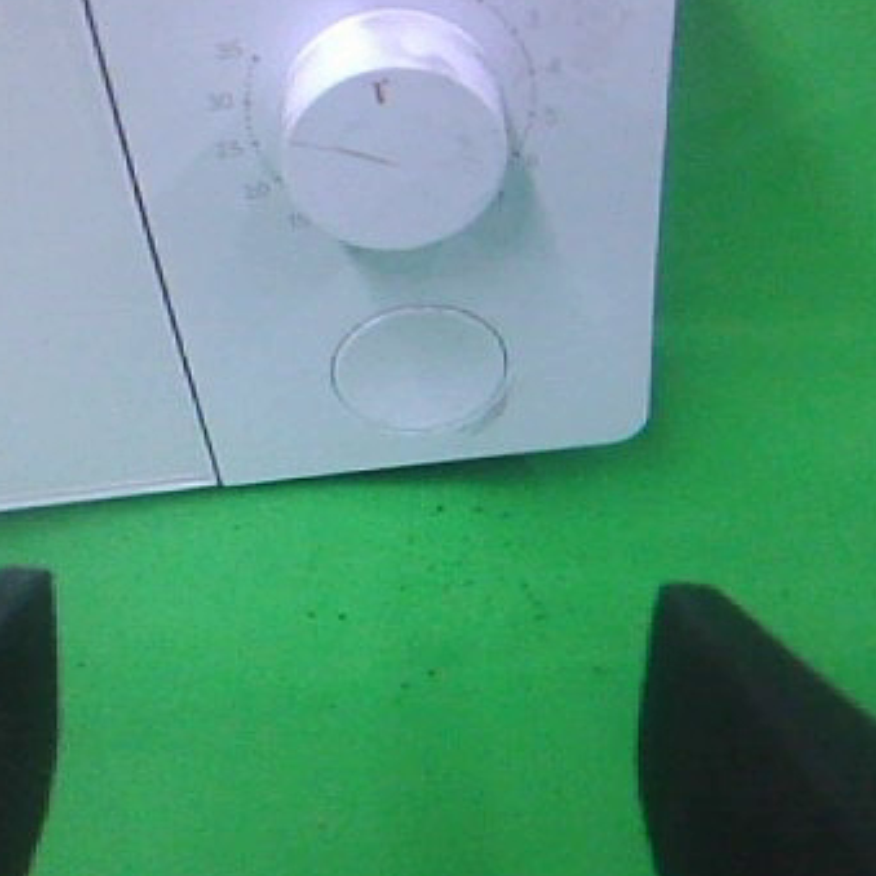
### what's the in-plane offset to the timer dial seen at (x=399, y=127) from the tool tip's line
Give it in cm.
right by 0.8; up by 3.0

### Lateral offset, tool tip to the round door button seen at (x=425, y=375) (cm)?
right by 1.5

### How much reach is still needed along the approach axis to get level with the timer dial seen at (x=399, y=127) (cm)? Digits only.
9.6

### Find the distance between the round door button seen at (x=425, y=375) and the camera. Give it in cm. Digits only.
25.5

